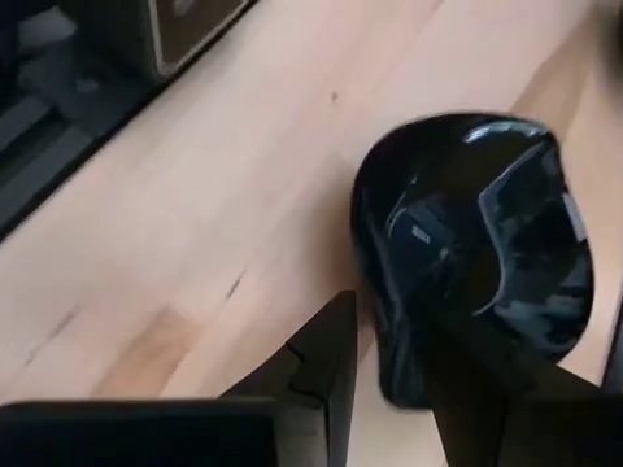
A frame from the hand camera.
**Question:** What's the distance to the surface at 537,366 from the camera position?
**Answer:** 6.2cm

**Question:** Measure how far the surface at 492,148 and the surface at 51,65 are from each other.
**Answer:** 12.1cm

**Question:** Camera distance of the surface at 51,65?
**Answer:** 11.3cm

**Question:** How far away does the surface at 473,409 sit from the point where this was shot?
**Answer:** 6.6cm

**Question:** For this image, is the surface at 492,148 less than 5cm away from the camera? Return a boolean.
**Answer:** false

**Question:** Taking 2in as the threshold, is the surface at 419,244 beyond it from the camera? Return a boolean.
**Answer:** true

